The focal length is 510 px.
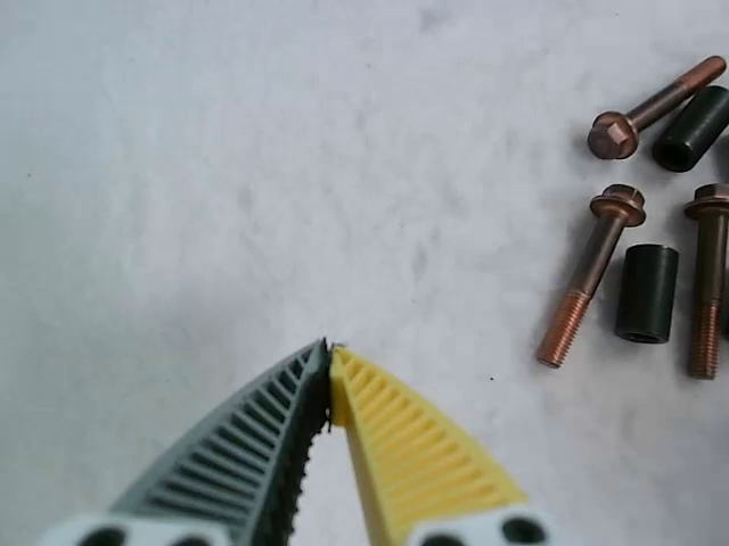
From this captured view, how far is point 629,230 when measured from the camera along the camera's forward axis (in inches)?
8.11

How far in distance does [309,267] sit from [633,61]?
0.555ft

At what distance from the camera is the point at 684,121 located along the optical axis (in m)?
0.203

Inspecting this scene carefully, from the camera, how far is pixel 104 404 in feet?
0.618

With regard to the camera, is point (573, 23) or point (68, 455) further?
point (573, 23)

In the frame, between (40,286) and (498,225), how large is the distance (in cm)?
18.1

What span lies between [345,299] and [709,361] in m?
0.134

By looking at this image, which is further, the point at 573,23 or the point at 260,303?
the point at 573,23

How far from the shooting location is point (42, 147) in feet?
0.713

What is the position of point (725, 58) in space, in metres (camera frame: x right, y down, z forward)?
(0.160, -0.095, 0.228)

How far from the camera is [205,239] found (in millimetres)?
206

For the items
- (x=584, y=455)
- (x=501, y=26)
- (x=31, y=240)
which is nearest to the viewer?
(x=584, y=455)

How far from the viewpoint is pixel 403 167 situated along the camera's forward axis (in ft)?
0.701

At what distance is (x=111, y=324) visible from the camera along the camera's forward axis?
196mm

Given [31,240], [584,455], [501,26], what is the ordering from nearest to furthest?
1. [584,455]
2. [31,240]
3. [501,26]

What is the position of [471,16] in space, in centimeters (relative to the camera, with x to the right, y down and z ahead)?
(4.8, -11.6, 23.4)

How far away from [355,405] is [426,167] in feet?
0.430

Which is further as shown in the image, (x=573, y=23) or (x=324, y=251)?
(x=573, y=23)

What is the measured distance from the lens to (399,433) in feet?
0.322

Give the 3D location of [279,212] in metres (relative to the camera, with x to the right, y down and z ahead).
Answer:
(-0.035, -0.024, 0.209)

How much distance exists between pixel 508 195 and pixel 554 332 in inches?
2.31

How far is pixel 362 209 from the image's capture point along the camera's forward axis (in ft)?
0.685

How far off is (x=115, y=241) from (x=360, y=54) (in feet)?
0.430
